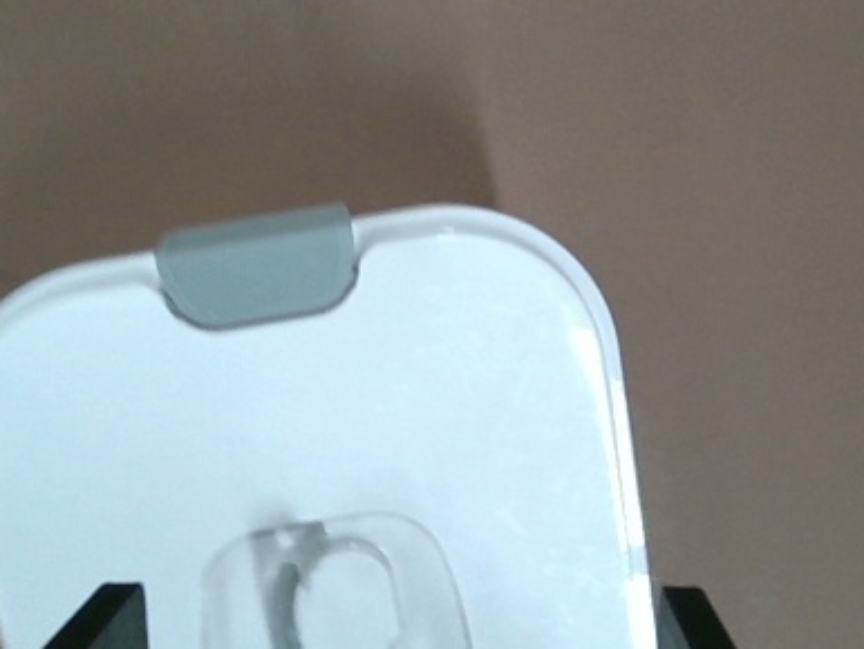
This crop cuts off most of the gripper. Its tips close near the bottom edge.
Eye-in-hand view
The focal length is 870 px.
<question>Is the lid to your left, gripper-wise?</question>
<answer>Yep.</answer>
<question>Would the hand remain short of the lid following a 8 cm forward move along its axis?</question>
<answer>Yep.</answer>
